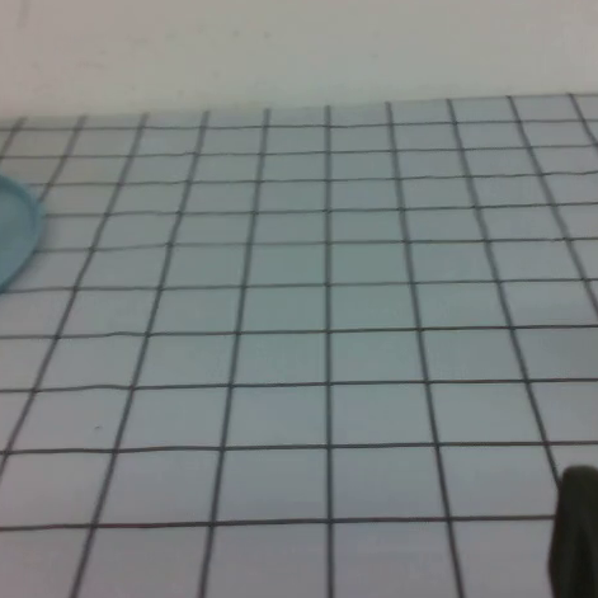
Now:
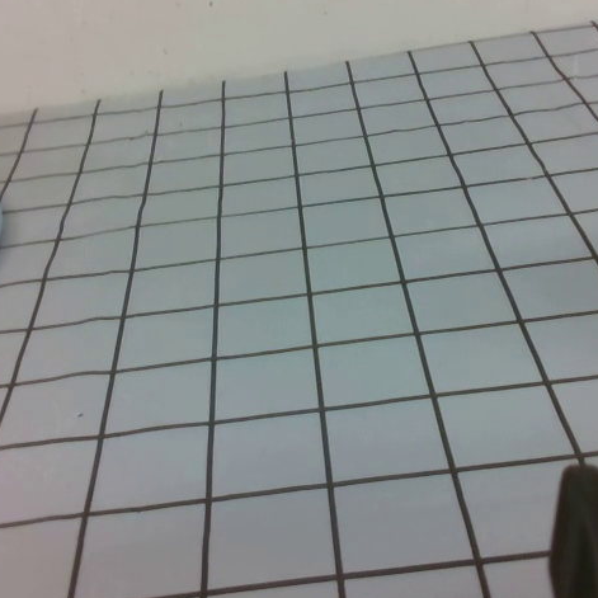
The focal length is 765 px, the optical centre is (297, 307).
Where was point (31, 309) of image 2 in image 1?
[59, 316]
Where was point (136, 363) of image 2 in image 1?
[155, 382]
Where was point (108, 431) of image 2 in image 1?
[123, 446]
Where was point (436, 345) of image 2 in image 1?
[444, 396]
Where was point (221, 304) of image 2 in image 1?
[242, 332]
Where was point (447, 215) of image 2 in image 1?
[467, 267]
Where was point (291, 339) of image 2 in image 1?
[305, 374]
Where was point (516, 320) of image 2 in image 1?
[522, 379]
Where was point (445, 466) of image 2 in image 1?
[441, 514]
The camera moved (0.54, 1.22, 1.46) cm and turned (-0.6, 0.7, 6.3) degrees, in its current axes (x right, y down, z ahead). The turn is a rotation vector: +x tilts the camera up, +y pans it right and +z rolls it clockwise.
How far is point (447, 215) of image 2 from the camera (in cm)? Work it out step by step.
Match in image 1: (467, 267)
Lens distortion: small
Without the rotation = (467, 267) rotated by (0.6, -0.7, -6.3) degrees = (452, 241)
Shift in y = 241 - 215 = 26 px
Pixels from centre = 241 - 307 = -66 px
Depth = (focal length * move down - pixels from centre * move ahead) / shift = (765 * 1.22 - (-66) * 1.46) / 26 = (933.3 - (-96.36)) / 26 = 1029.66 / 26 = 39.6 cm
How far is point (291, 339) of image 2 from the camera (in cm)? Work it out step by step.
Match in image 1: (305, 374)
Lens distortion: small
Without the rotation = (305, 374) rotated by (0.6, -0.7, -6.3) degrees = (303, 365)
Shift in y = 365 - 339 = 26 px
Pixels from centre = 365 - 307 = 58 px
Depth = (focal length * move down - pixels from centre * move ahead) / shift = (765 * 1.22 - 58 * 1.46) / 26 = (933.3 - 84.68) / 26 = 848.62 / 26 = 32.6 cm
